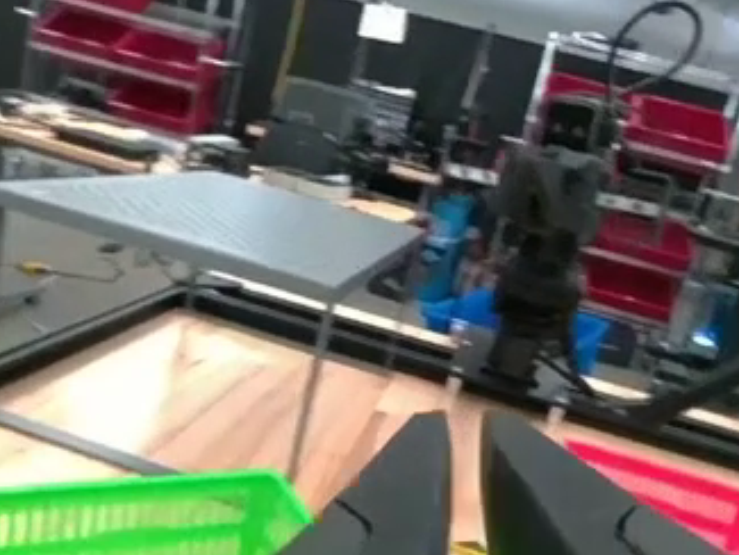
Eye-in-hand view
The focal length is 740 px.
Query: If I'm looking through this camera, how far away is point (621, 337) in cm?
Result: About 397.7 centimeters.
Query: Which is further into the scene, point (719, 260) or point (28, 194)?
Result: That's point (719, 260).
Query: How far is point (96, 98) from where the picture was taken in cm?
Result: Approximately 440.0 centimeters.
